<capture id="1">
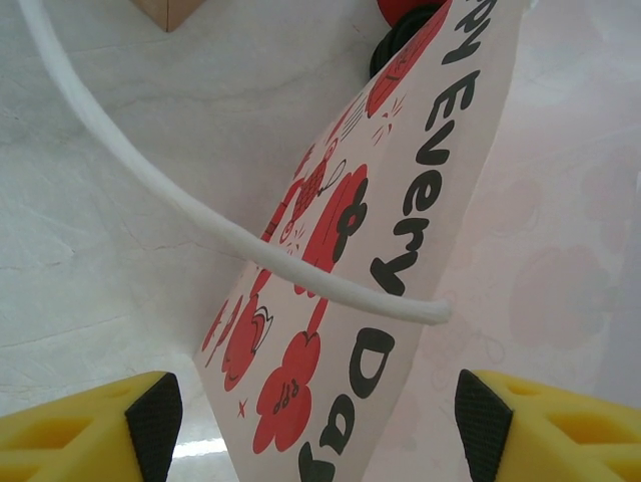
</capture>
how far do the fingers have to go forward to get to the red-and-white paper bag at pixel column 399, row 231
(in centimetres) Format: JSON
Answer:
{"answer_cm": 2.7}
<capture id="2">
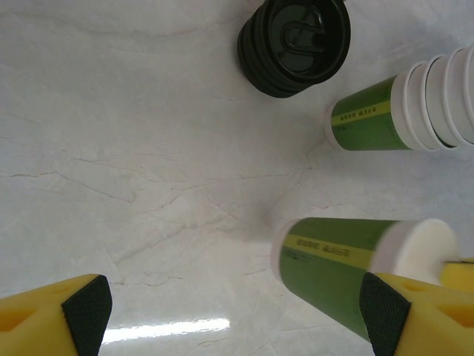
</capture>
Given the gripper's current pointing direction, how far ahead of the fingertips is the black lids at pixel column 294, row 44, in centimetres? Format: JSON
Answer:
{"answer_cm": 23.1}
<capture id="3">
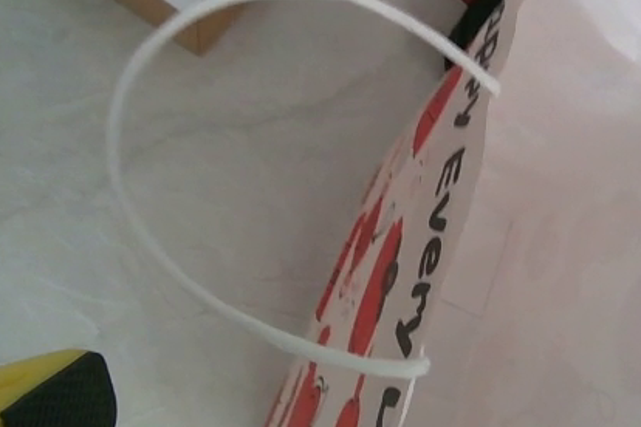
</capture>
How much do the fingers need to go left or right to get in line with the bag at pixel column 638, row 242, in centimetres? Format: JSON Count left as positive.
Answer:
{"left_cm": -11.5}
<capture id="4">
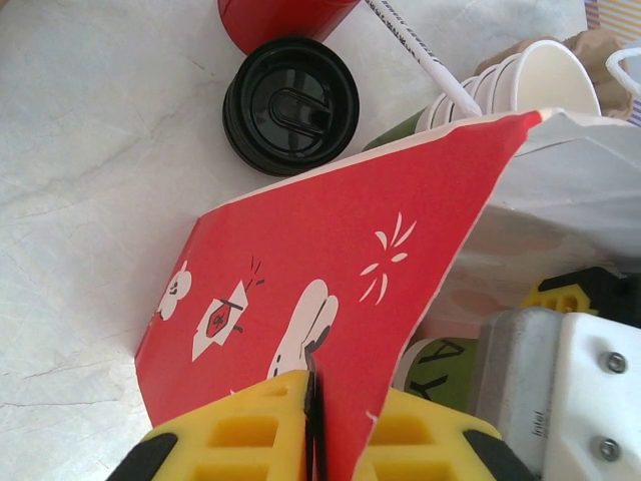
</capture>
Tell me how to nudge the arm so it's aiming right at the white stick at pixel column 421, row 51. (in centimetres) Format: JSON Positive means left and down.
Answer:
{"left_cm": -4.6, "down_cm": -7.2}
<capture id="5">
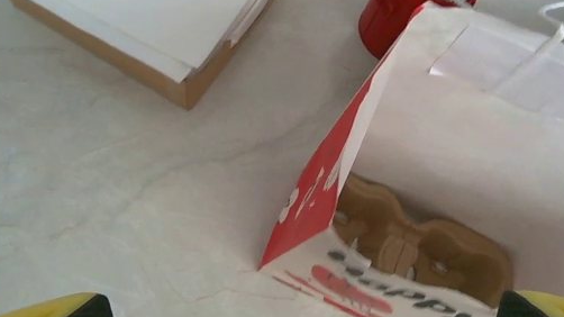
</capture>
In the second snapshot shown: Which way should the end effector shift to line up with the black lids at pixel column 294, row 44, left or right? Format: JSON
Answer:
{"answer": "right"}
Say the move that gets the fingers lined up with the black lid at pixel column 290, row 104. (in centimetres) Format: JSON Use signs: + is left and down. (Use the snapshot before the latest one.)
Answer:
{"left_cm": 1.8, "down_cm": -3.7}
